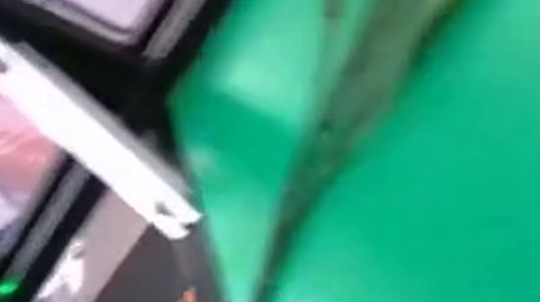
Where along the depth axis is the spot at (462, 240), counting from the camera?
20 centimetres
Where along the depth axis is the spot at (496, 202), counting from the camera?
20 centimetres
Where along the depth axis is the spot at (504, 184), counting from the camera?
20 centimetres
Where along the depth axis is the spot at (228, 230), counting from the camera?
32 centimetres
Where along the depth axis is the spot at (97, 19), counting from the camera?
45 centimetres
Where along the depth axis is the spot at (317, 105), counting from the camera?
29 centimetres
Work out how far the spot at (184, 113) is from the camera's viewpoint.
40 centimetres
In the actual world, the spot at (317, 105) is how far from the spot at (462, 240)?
10 centimetres
